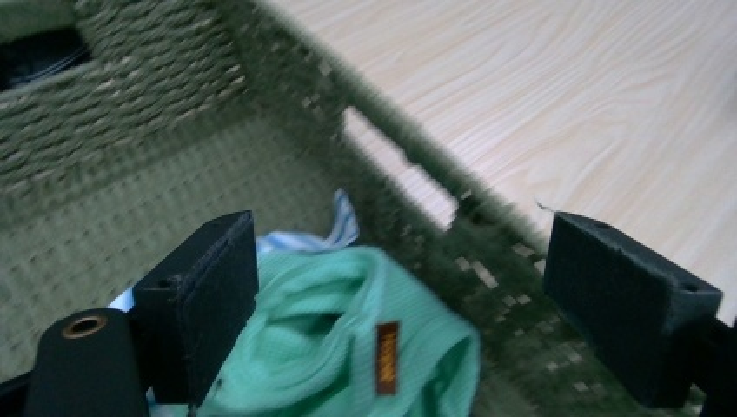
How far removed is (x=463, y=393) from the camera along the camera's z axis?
17.7 cm

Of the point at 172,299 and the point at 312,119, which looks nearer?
the point at 172,299

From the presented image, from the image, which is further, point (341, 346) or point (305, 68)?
point (305, 68)

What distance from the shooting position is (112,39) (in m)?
0.24

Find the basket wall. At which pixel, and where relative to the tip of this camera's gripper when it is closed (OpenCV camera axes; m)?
(418,209), offset (0.015, -0.007, 0.074)

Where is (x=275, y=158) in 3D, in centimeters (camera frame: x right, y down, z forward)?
(-7.1, -3.8, 28.7)

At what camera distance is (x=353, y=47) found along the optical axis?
1.226 feet

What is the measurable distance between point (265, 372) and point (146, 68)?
0.23 metres

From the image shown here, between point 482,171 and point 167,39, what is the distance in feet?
0.80

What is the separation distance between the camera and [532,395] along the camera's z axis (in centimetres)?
19.2

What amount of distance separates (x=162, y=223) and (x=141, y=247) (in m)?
0.02

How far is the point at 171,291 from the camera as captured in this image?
62mm

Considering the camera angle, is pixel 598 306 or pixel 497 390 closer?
pixel 598 306

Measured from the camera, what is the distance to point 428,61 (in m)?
0.36

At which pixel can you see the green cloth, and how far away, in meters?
(348, 339), 0.165 meters

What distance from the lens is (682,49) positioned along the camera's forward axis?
15.17 inches

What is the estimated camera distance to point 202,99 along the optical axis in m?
0.31

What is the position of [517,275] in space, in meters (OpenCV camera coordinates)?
(0.057, 0.026, 0.146)

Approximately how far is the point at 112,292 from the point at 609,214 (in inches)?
13.24
